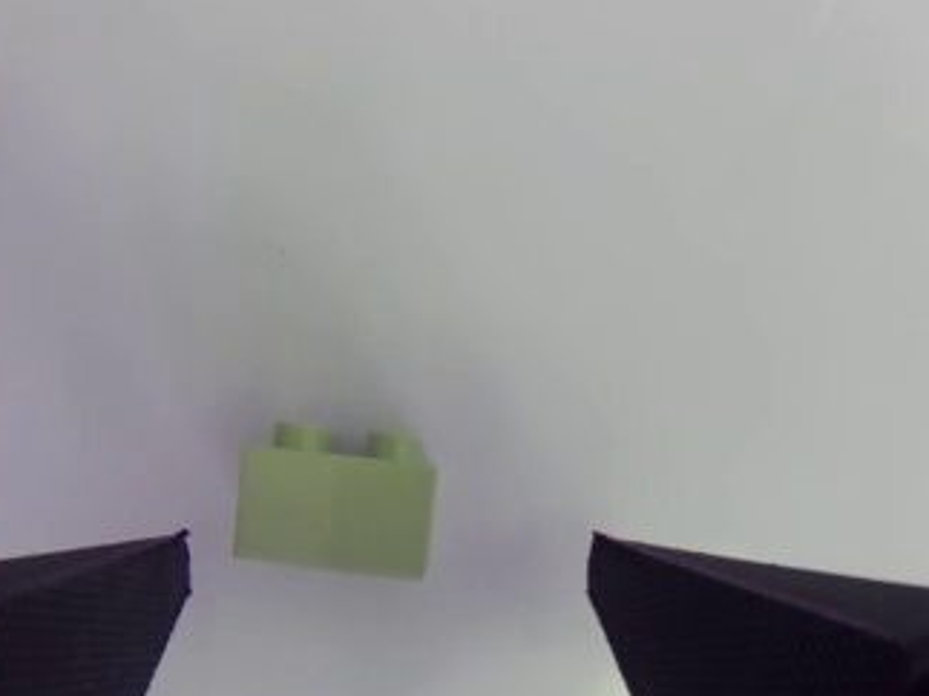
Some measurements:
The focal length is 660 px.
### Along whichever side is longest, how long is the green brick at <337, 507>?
1.2 in.

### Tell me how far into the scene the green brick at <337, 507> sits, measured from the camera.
3.9 in.

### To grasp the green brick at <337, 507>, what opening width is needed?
0.7 in.

